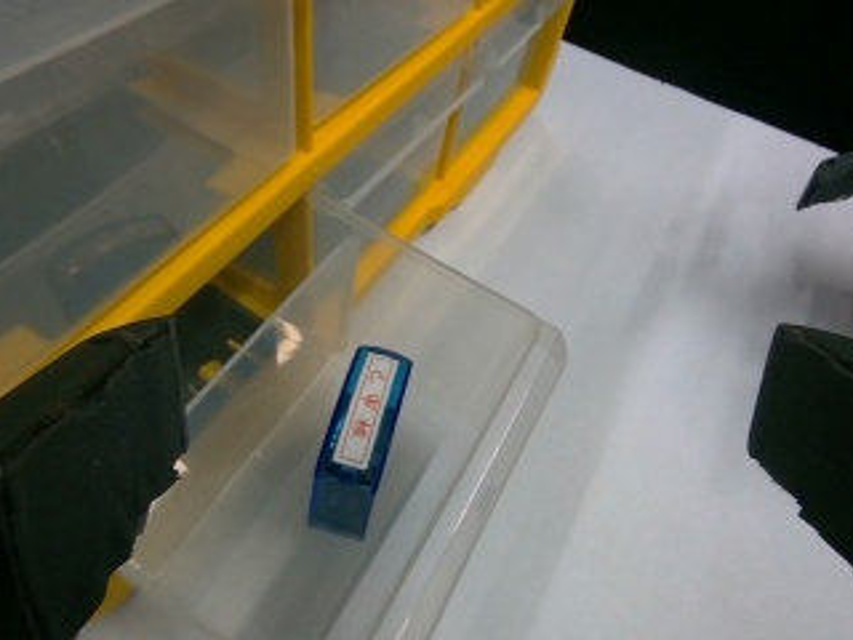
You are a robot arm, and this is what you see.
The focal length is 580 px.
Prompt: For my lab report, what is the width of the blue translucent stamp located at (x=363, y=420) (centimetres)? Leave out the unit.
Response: 1.8

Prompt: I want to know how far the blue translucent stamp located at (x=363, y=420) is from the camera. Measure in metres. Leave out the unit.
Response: 0.172

